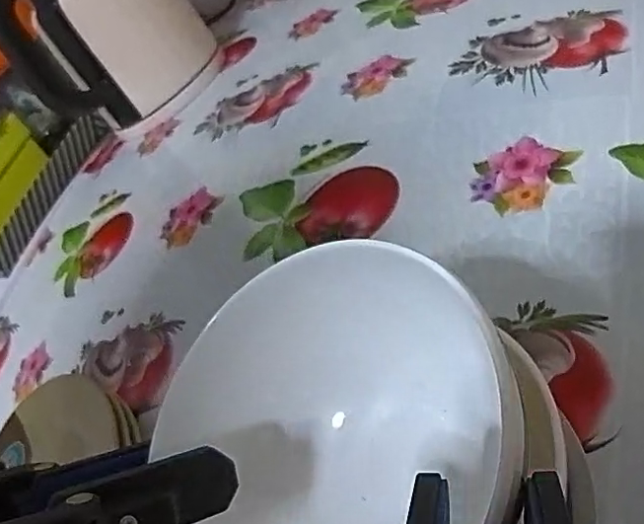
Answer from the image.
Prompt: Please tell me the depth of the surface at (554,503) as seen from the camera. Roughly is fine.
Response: 10 cm

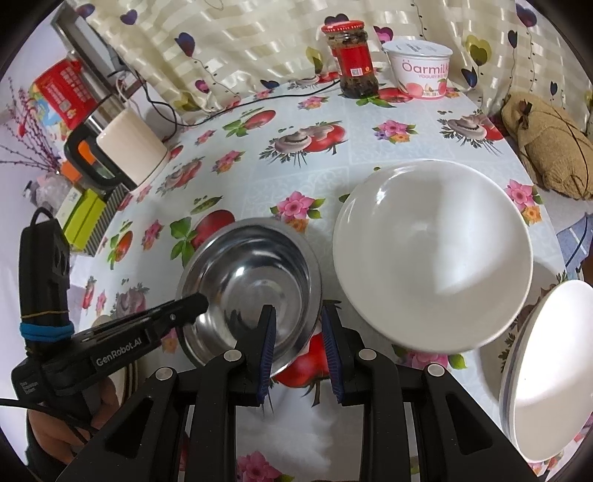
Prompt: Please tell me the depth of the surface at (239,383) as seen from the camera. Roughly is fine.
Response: 7 cm

